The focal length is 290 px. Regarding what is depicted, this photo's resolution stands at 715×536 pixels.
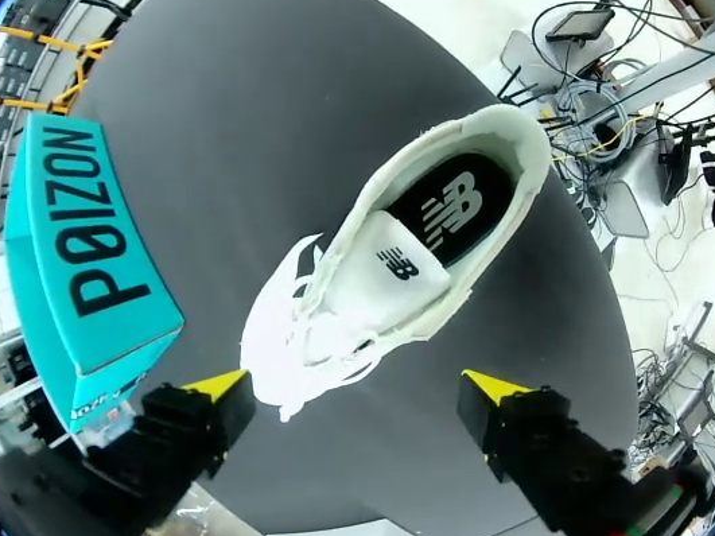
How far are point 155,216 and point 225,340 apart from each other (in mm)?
175

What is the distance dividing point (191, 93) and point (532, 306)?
0.434m

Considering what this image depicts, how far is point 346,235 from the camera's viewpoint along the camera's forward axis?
149 mm

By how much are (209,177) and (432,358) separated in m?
0.288

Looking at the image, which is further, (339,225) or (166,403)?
(339,225)

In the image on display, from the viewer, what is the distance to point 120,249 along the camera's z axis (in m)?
0.246

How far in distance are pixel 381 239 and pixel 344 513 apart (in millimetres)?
406

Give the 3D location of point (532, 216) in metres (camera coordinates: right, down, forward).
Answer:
(0.155, -0.047, 0.215)

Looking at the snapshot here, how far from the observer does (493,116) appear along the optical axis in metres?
0.122

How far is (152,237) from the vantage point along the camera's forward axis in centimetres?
28.3

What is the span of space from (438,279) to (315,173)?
15.2cm

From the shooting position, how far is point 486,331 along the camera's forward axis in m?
0.235

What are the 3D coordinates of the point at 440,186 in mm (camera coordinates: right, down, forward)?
(55, -54, 178)

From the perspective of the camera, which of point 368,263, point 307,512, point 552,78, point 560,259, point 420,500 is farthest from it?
point 552,78

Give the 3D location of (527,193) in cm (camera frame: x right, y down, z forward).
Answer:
(9.6, -4.3, 13.7)

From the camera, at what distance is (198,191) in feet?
0.862

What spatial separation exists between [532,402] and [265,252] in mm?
243

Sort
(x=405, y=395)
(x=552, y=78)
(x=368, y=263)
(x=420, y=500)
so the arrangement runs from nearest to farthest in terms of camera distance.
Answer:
1. (x=368, y=263)
2. (x=405, y=395)
3. (x=420, y=500)
4. (x=552, y=78)

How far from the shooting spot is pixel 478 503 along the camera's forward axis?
10.42 inches

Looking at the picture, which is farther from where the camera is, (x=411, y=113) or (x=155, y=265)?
(x=155, y=265)

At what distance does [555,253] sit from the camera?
0.706ft

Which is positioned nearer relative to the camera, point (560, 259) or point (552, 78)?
point (560, 259)

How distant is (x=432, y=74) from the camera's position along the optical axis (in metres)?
0.211
